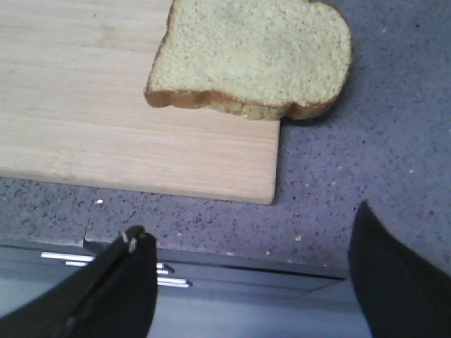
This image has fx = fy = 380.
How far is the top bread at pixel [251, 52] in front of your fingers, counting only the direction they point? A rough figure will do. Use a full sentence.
The forward offset of the top bread at pixel [251, 52] from the gripper's fingertips along the gripper's pointing direction is 19 centimetres.
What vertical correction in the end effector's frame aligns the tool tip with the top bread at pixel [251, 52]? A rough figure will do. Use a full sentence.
The up/down move of the end effector in its own frame that lines it up with the top bread at pixel [251, 52] is 4 centimetres up.
